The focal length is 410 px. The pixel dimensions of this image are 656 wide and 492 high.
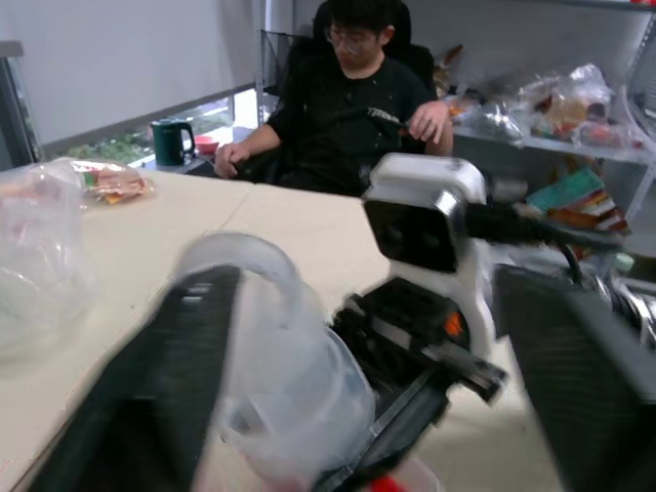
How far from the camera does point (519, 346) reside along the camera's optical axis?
89mm

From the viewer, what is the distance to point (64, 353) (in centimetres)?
35.9

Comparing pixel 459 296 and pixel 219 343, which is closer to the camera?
pixel 219 343

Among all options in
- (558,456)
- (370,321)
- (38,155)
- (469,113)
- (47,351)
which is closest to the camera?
(558,456)

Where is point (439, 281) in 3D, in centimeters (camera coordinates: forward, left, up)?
(18.7, -5.2, -1.6)

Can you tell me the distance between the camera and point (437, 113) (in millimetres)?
1003

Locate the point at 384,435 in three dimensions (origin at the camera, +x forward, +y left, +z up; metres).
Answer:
(0.135, -0.020, -0.063)

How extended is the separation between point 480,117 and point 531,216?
1420mm

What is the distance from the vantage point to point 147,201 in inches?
25.17

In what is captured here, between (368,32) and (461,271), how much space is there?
3.341 ft

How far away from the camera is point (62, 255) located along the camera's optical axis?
43.1 centimetres

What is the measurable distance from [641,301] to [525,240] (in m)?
0.229

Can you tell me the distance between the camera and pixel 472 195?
0.537ft

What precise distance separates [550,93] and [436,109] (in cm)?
66.0

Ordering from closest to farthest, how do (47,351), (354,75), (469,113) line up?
(47,351) < (354,75) < (469,113)

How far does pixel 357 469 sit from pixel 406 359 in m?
0.052

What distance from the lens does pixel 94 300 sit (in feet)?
1.375

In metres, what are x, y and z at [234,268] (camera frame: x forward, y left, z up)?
(0.098, 0.022, -0.005)

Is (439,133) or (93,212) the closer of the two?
(93,212)

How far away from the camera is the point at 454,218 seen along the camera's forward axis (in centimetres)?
16.0

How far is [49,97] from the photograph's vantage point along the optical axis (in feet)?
3.006

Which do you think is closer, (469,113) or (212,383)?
(212,383)

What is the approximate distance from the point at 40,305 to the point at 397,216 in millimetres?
376
